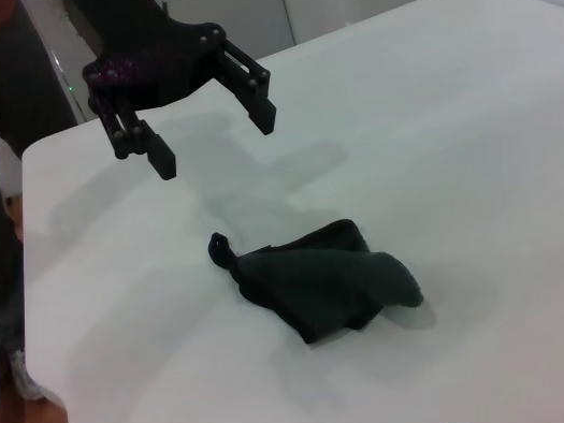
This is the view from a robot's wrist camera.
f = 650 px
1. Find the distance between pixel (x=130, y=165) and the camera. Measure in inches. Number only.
24.5
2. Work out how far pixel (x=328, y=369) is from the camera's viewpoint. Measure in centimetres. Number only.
36.1
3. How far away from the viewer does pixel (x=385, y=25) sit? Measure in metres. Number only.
0.758
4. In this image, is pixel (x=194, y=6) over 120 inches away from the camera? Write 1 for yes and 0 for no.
0
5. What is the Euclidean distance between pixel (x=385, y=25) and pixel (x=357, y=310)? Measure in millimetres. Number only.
475
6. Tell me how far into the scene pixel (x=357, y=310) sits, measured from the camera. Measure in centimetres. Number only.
37.8
